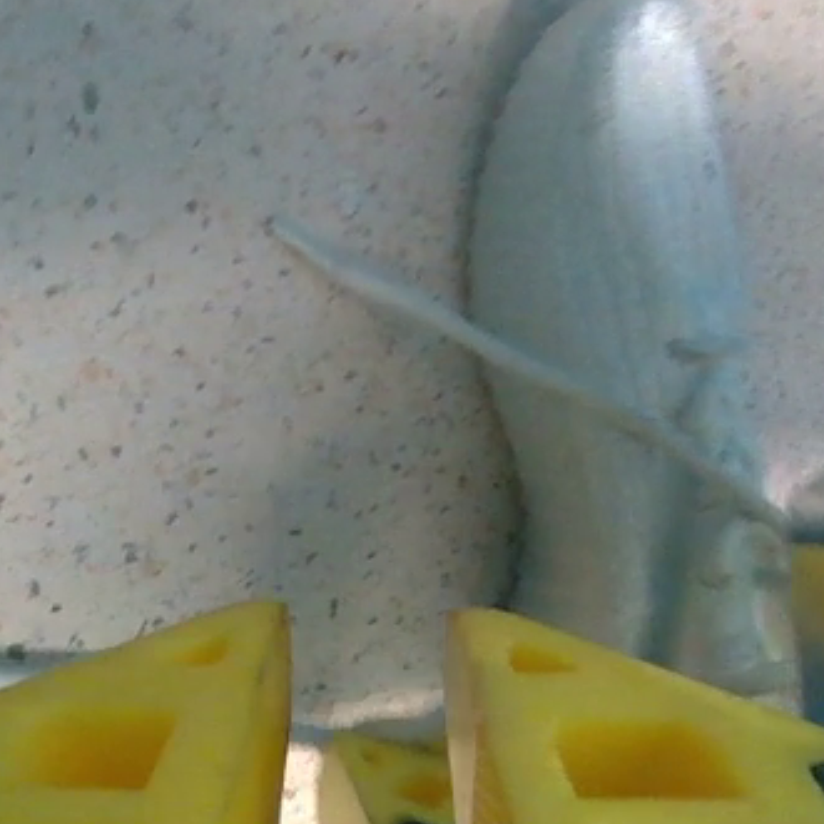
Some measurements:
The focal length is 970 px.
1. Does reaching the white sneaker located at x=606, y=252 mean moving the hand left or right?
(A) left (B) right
B
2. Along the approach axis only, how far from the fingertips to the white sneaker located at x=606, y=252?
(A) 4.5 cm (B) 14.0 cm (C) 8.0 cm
B
